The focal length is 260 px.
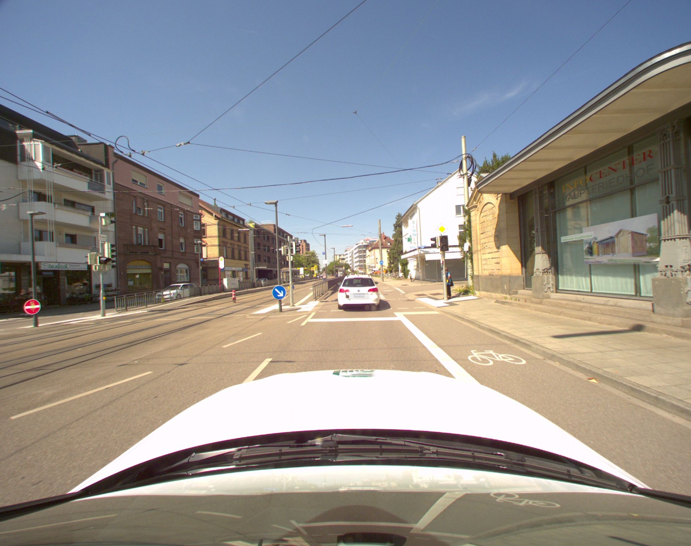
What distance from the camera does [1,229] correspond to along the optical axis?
56.0ft

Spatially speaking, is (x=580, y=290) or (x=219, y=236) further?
(x=219, y=236)

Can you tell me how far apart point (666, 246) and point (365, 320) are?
24.2 feet

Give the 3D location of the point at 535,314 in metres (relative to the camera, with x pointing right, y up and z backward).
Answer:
(5.14, -1.19, -7.16)

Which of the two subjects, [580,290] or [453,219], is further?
[453,219]

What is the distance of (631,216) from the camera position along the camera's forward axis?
558 cm

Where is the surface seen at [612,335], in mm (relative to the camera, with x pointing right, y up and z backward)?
(4934, -1191, -4873)

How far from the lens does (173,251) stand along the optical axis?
33.4 metres

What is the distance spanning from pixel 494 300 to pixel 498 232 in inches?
107

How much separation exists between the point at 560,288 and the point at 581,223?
2.04 meters

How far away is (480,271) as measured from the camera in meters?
12.2

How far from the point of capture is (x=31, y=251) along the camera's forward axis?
17964 millimetres

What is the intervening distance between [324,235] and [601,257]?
1814 centimetres

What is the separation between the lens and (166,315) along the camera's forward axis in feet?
41.7

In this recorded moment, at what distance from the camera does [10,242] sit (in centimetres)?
1749

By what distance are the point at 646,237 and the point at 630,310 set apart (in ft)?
5.12

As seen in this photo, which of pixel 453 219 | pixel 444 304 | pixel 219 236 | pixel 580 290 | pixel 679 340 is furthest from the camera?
pixel 219 236

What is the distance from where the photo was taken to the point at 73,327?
1020 centimetres

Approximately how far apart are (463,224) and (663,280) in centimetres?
1039

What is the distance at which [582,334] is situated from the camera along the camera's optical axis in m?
5.15

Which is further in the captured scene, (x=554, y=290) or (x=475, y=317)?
(x=554, y=290)

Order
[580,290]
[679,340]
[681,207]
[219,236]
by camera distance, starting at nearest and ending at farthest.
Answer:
[679,340] → [681,207] → [580,290] → [219,236]

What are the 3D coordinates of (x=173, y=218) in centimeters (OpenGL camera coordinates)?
(-2300, 683, -3364)
